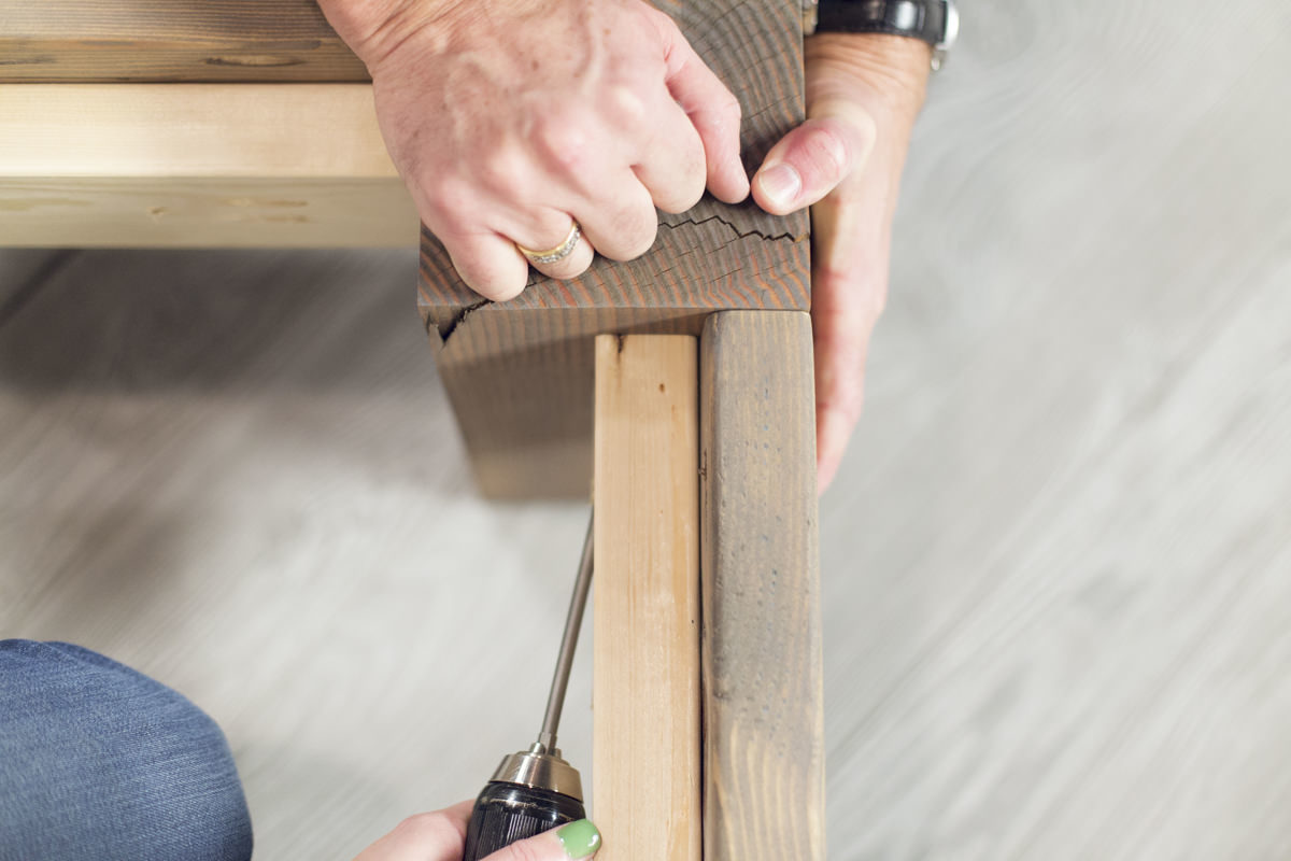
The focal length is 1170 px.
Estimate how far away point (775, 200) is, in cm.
38.8
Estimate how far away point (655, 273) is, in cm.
38.7
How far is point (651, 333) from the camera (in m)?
0.405
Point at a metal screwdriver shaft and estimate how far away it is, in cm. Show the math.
Location: (567, 647)
Edges: (547, 748), (593, 520)
Size in pixels = √((593 - 547)² + (748 - 520)²) = 233 px
Actual size ≈ 8.5 cm
Depth = focal length · actual size / size in pixels = 1170 · 8.5 / 233 = 42.7 cm
